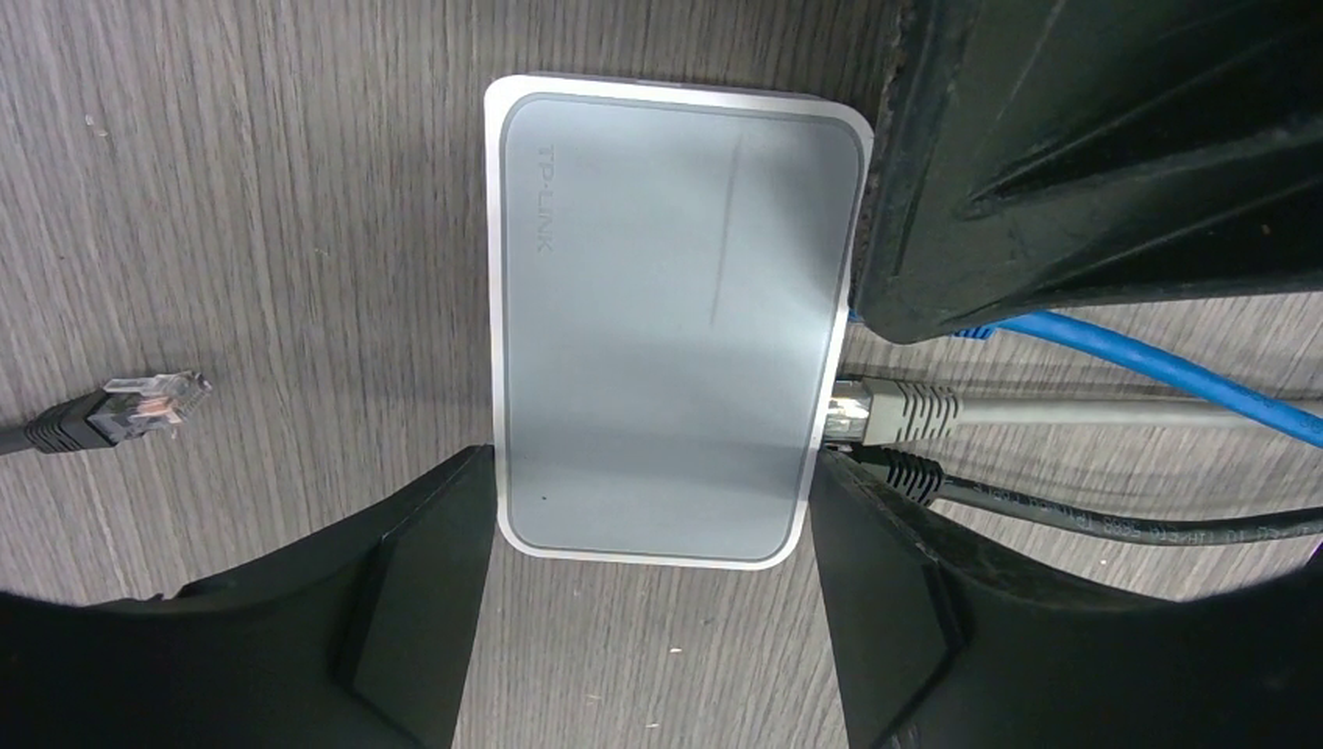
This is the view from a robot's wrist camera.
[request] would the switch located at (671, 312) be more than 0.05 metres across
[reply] Yes
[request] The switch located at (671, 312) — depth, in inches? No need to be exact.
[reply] Around 5 inches
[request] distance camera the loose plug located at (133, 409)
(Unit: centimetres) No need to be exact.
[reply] Around 14 centimetres
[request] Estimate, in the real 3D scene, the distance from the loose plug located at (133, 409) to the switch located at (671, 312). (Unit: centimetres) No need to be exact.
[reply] Around 12 centimetres
